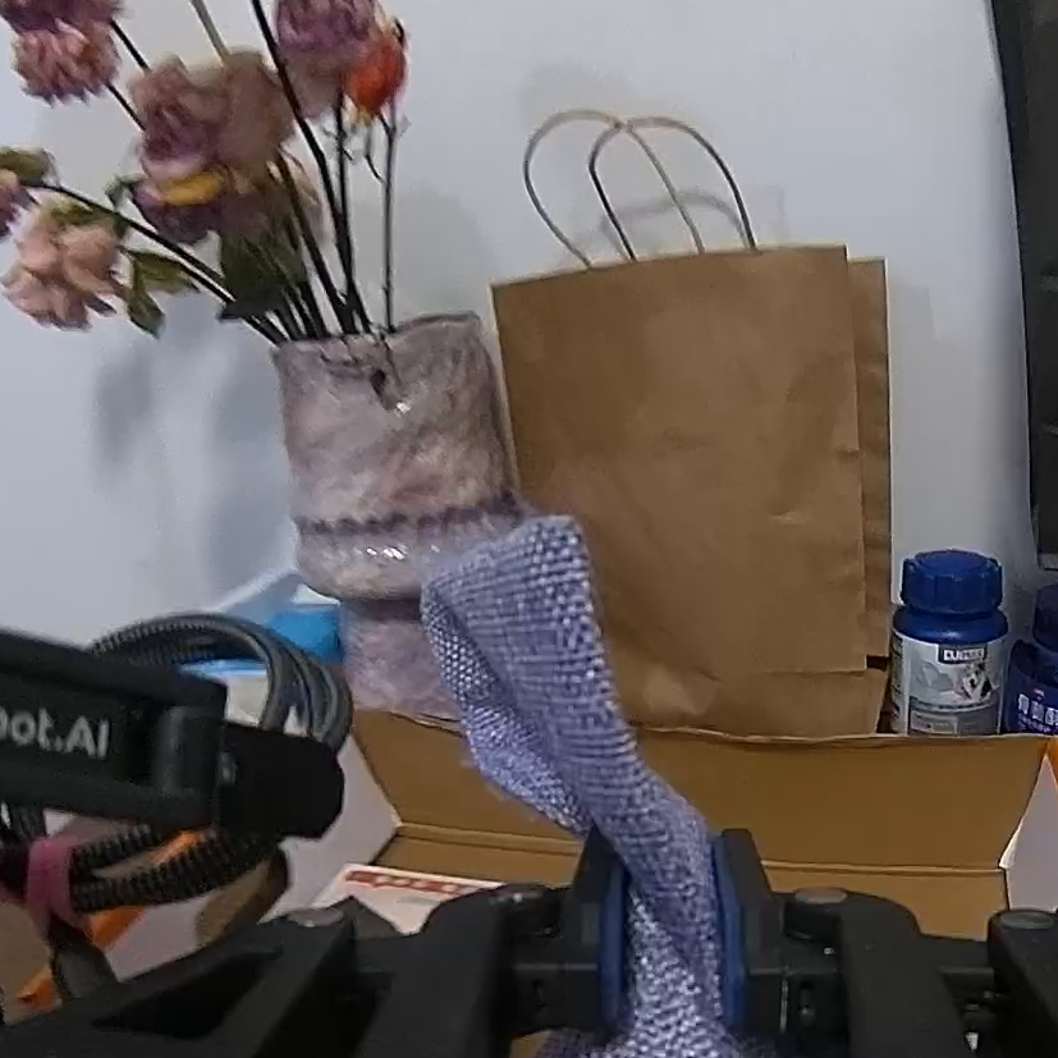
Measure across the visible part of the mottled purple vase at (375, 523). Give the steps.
Actual size: about 12.9 cm
Endpoints: (298, 532), (517, 508)
Apparent size = sqrt((517 - 298)^2 + (532 - 508)^2) = 220 px
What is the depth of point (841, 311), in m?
0.447
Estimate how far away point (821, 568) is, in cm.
48.0
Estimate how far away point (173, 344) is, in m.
0.666
